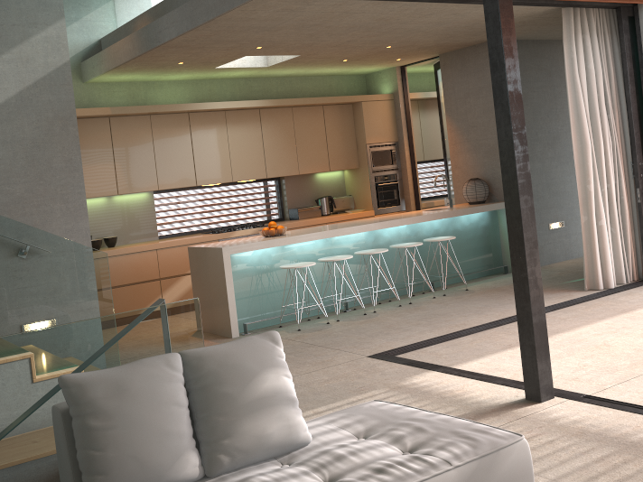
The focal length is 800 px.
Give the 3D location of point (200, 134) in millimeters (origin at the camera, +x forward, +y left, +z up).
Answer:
(10174, 1563, 1365)

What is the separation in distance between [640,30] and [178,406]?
7.09m

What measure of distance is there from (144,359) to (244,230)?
7.18 m

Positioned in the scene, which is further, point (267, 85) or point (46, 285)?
point (267, 85)

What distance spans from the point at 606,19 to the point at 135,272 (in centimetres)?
601

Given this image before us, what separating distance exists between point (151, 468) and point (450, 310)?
546 cm

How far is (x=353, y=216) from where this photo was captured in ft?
37.0

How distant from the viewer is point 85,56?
9.71 metres

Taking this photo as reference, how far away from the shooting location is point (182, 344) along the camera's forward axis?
3.88 metres

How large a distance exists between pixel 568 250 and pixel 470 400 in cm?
621

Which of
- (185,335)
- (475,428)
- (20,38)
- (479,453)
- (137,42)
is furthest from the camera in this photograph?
(137,42)

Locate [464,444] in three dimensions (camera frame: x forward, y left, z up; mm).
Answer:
(3168, -555, -789)

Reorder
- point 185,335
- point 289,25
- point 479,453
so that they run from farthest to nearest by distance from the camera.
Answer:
1. point 289,25
2. point 185,335
3. point 479,453

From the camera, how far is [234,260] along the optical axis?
26.6 ft

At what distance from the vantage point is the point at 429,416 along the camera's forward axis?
358 cm

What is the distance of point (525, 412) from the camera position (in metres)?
4.73

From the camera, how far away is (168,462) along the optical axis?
9.94ft

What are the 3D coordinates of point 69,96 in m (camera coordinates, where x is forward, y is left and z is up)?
(6.97, 2.23, 1.28)

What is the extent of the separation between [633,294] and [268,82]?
571 centimetres

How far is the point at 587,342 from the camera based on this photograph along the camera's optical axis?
6300mm

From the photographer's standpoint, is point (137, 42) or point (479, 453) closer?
point (479, 453)

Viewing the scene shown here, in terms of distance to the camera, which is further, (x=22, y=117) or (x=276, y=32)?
(x=276, y=32)

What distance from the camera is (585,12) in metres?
8.21
